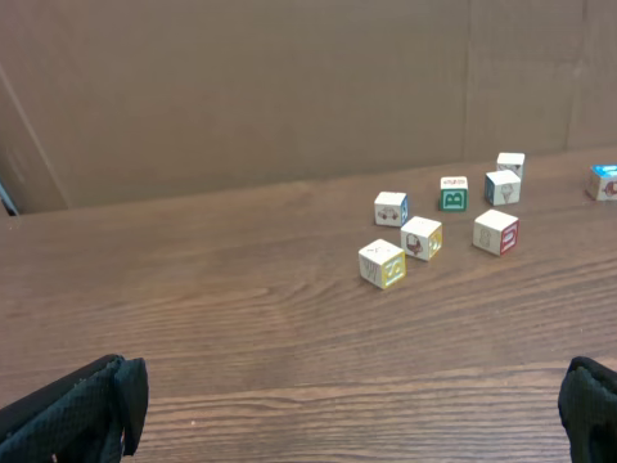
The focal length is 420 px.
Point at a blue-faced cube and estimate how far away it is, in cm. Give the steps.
Pixel: (608, 184)
Edge pixels: (608, 165), (608, 199)
Span in the image = 199 - 165 = 34 px
Actual span: about 3.8 cm
Depth = focal length * actual span / span in the image = 420 * 3.8 / 34 = 46.9 cm
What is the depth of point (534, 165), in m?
0.568
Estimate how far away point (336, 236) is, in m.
0.475
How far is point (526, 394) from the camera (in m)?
0.270
